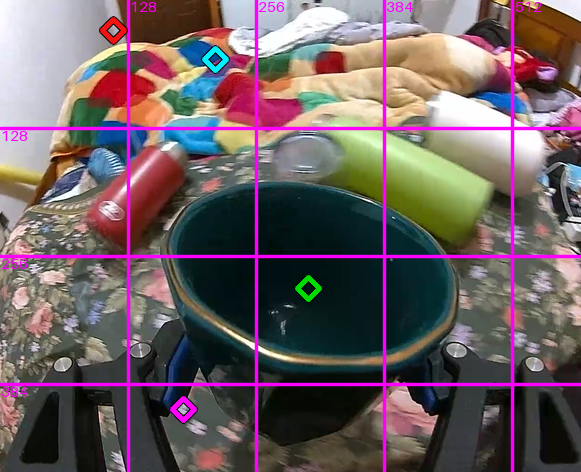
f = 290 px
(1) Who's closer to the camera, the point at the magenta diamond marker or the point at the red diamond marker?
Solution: the point at the magenta diamond marker
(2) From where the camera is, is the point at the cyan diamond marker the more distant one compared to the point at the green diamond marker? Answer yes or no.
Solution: yes
